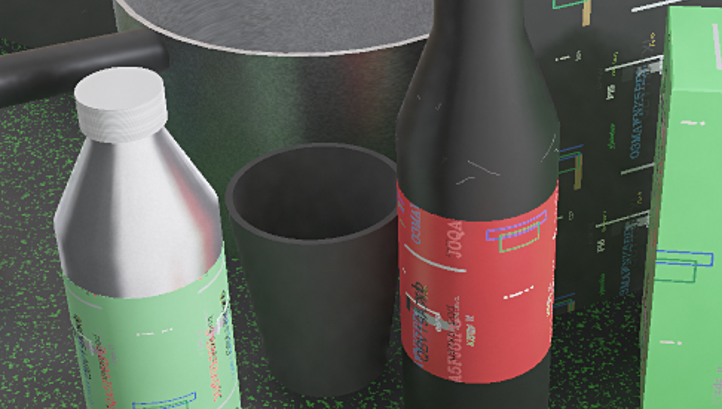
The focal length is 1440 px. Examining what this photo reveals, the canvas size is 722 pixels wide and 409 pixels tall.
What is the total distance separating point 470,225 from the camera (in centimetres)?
51.3

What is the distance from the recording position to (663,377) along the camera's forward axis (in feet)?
1.85

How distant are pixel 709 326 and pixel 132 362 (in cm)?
21.6

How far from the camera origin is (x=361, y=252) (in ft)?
1.84

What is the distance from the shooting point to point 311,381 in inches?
23.81

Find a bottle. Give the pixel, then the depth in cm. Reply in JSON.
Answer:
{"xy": [477, 188], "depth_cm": 50.4}

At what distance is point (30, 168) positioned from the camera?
77.0cm

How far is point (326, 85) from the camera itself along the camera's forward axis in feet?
2.06

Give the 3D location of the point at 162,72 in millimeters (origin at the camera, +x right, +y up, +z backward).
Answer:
(-90, 60, -653)

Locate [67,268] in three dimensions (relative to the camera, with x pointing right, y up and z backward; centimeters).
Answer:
(-10.4, -2.3, -51.4)

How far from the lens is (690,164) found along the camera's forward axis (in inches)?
20.05

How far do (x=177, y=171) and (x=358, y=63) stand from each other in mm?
144

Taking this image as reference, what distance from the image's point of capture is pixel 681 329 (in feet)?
1.81
